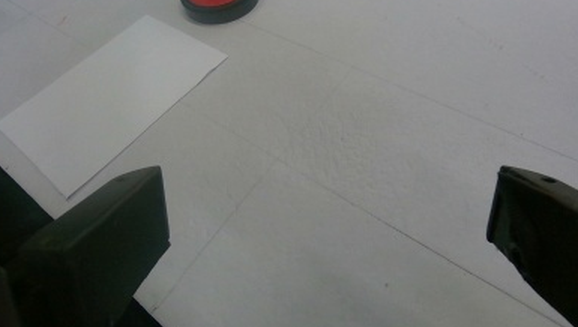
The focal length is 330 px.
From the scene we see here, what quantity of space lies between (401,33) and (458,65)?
0.050 m

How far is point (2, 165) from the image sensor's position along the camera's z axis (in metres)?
0.226

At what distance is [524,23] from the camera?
0.784 ft

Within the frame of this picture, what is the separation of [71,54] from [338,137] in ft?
0.788

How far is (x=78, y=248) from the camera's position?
57 millimetres

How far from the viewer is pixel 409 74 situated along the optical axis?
22.7 cm

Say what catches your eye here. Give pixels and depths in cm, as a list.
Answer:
- paper (110,96): 24.8 cm

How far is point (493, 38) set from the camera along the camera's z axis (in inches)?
9.24

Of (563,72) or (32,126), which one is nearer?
(563,72)

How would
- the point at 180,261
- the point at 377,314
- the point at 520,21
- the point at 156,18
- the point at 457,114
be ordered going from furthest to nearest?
the point at 156,18
the point at 520,21
the point at 457,114
the point at 180,261
the point at 377,314

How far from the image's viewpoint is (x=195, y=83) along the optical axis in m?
0.245

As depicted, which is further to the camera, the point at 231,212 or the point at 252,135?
the point at 252,135

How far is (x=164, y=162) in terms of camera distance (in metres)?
0.213

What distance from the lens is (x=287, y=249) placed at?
17.7 centimetres

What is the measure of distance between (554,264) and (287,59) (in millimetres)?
213

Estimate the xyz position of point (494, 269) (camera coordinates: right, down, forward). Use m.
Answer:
(0.102, 0.053, 0.160)

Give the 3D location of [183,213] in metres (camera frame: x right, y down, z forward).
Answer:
(-0.062, 0.030, 0.195)

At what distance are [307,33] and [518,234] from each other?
222 millimetres
